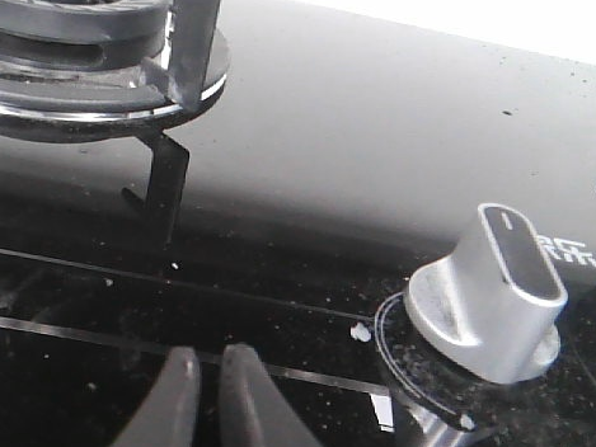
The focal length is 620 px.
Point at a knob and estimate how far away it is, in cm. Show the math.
Location: (486, 304)
Endpoints: (447, 356), (545, 253)
Size in the image = √((545 − 447)² + (356 − 253)²) = 142 px
True size ≈ 3.7 cm
Distance = focal length × true size ÷ size in the image = 620 × 3.7 ÷ 142 = 16.2 cm
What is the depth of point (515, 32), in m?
0.590
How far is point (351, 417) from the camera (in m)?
0.162
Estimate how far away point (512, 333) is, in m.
0.156
